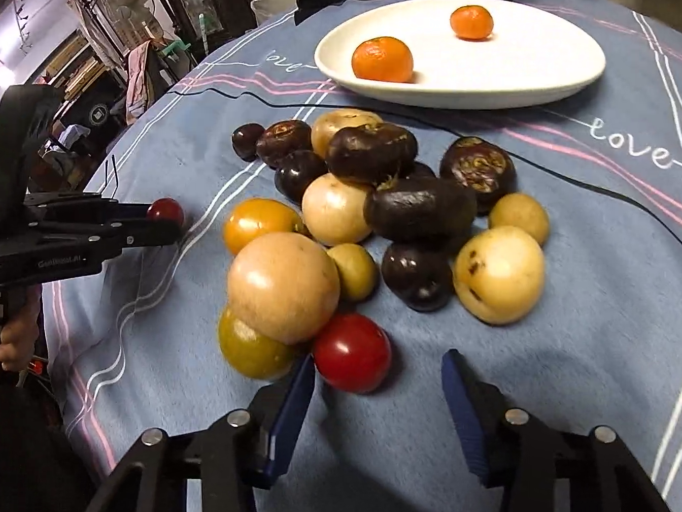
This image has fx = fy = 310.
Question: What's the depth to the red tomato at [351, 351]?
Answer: 10.8 cm

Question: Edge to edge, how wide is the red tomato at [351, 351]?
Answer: 3.0 cm

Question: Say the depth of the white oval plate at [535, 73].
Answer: 19.0 cm

